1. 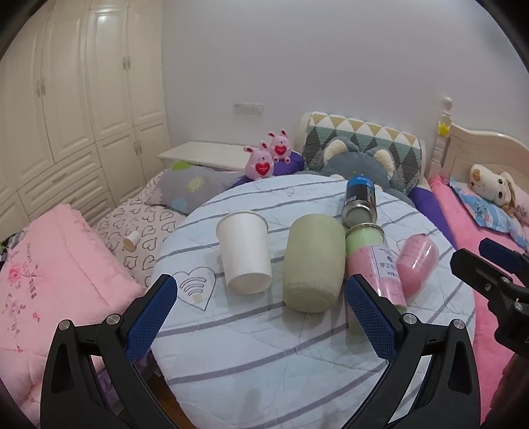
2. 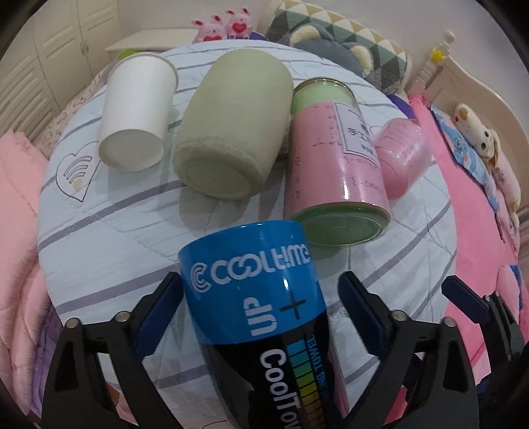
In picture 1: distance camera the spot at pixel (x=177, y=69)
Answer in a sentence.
The distance from the camera to the spot at pixel (x=177, y=69) is 1361 millimetres.
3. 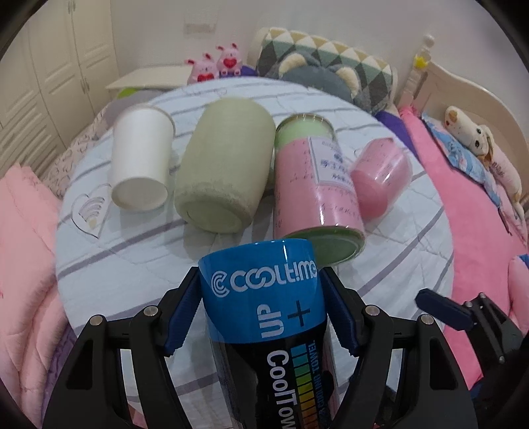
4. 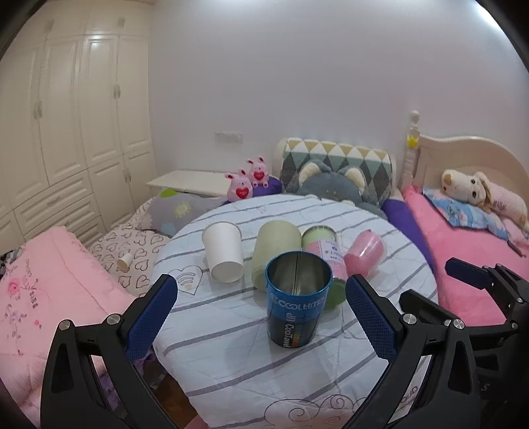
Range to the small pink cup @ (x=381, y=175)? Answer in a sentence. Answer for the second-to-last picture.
The z-distance from the camera to the small pink cup @ (x=381, y=175) is 157 millimetres.
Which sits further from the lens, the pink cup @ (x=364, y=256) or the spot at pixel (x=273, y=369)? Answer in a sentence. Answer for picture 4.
Out of the spot at pixel (x=273, y=369) and the pink cup @ (x=364, y=256), the one further from the camera is the pink cup @ (x=364, y=256).
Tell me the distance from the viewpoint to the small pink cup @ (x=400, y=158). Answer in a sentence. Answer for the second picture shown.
From where the picture was taken, the small pink cup @ (x=400, y=158) is about 131 millimetres away.
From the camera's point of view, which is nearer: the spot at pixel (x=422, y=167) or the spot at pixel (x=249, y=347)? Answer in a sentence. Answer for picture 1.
Comparing the spot at pixel (x=422, y=167) with the spot at pixel (x=249, y=347), the nearer to the camera is the spot at pixel (x=249, y=347).
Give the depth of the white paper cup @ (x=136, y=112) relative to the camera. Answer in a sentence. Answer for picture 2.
The camera sees the white paper cup @ (x=136, y=112) at a depth of 105 millimetres.
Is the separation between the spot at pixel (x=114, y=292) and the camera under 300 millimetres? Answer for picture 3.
Yep
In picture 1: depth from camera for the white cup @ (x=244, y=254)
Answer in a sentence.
The distance between the camera and the white cup @ (x=244, y=254) comes out to 224 millimetres.
